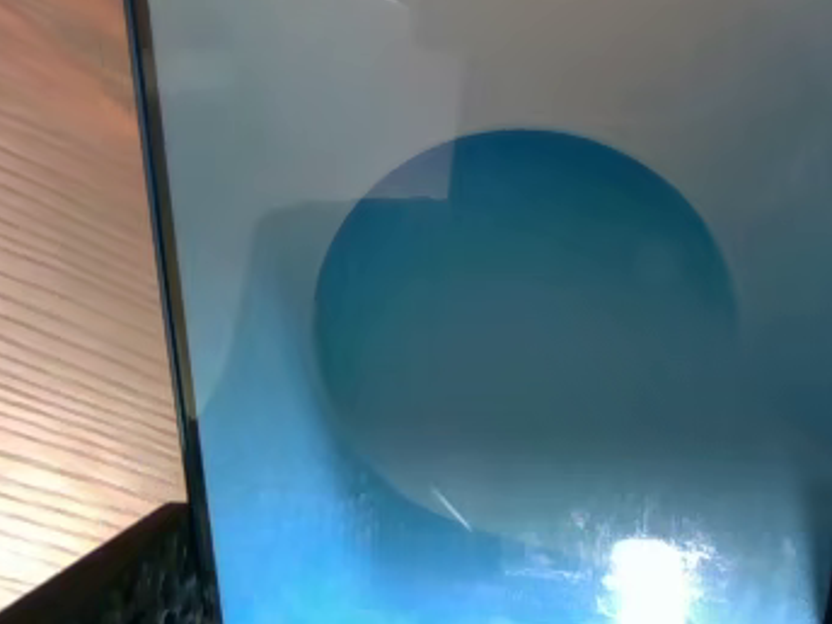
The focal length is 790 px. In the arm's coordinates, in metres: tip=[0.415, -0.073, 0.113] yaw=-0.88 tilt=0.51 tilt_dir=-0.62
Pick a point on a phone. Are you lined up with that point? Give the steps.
Phone: at (538, 68)
Where the gripper would land: (522, 550)
Offset right in the image ≈ 0.000 m
Offset up in the image ≈ 0.057 m
Image right, in the arm's axes = (cos(yaw), sin(yaw)) = (cos(-0.88), sin(-0.88)) = (0.637, -0.771)
Image up, in the arm's axes = (-sin(yaw), cos(yaw)) = (0.771, 0.637)
Move = offset right × image right + offset up × image up = 0.000 × (0.637, -0.771) + 0.057 × (0.771, 0.637) = (0.044, 0.036) m
New position = tip + move = (0.415, -0.073) + (0.044, 0.036) = (0.459, -0.037) m
Distance to move = √(0.044² + 0.036²) = 0.057 m
Lined up (within 0.02 m)? 0.057 ≥ 0.02, so no
